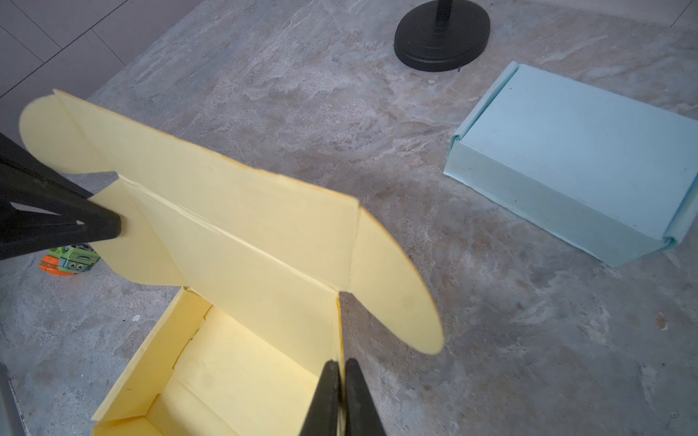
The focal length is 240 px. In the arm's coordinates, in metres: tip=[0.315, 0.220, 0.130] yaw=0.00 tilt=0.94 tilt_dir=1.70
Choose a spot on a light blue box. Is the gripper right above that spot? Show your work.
Light blue box: at (582, 158)
Going straight down, the gripper lands at: (360, 370)
Offset right in the image ≈ 0.181 m
Offset up in the image ≈ 0.133 m
Image right, in the arm's axes = (cos(yaw), sin(yaw)) = (cos(0.00), sin(0.00)) = (1.000, 0.000)
Image up, in the arm's axes = (-sin(yaw), cos(yaw)) = (0.000, 1.000)
Move = offset right × image right + offset up × image up = 0.181 × (1.000, 0.000) + 0.133 × (0.000, 1.000) = (0.181, 0.133) m
Goal = tip + move = (0.315, 0.220) + (0.181, 0.133) = (0.496, 0.353) m
Distance to move = √(0.181² + 0.133²) = 0.225 m
Lined up (within 0.02 m)? 0.225 ≥ 0.02, so no
